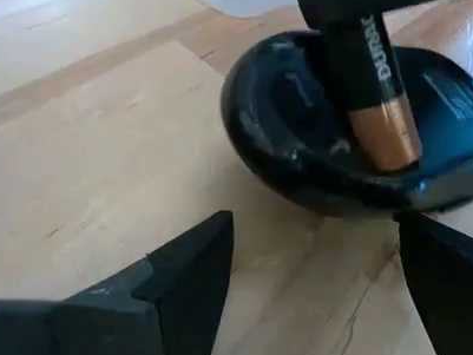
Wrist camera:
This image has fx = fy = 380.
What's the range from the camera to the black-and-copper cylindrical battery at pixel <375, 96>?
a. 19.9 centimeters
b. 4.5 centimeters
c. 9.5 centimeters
c
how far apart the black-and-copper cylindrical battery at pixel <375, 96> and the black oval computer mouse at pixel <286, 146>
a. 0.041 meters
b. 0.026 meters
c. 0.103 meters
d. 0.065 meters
b
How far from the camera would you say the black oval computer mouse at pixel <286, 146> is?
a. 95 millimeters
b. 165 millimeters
a
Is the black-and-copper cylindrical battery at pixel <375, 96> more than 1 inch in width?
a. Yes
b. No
b
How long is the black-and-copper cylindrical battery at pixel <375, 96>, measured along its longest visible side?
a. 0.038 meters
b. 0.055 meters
a
